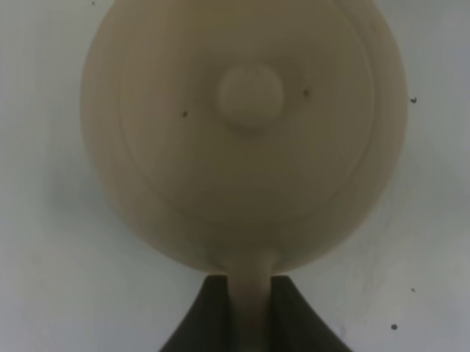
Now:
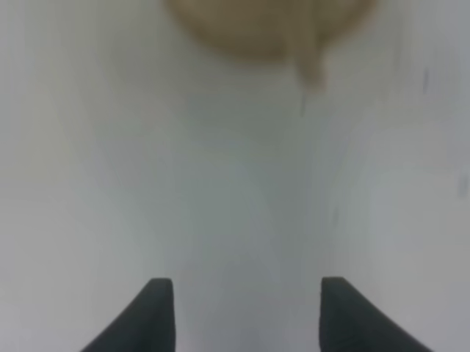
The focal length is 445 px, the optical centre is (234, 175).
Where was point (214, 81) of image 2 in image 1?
[125, 265]
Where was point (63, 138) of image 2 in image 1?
out of view
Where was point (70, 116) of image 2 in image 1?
out of view
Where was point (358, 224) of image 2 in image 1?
out of view
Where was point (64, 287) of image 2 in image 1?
out of view
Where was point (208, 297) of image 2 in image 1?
out of view
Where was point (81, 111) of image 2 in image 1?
out of view
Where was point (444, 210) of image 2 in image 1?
out of view
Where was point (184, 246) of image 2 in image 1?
out of view
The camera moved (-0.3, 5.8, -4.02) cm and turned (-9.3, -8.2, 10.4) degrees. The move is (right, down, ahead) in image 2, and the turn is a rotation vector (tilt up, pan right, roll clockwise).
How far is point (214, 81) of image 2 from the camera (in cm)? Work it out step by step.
Same point in image 1: (125, 265)
Lens distortion: small
Corrected for the turn = (125, 265) rotated by (9.3, 8.2, -10.4) degrees = (203, 202)
Parallax in y = 202 − 81 = 121 px
Pixels from centre = 202 − 175 = 27 px
Depth = (focal length × move down − pixels from centre × move ahead) / parallax = (445 × 5.8 − 27 × (-4.02)) / 121 = (2581 − (-108.54)) / 121 = 2689.54 / 121 = 22.2 cm
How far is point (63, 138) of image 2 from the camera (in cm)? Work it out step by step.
Same point in image 1: out of view, so can't triangulate
Depth by eye ≈ 25.2 cm
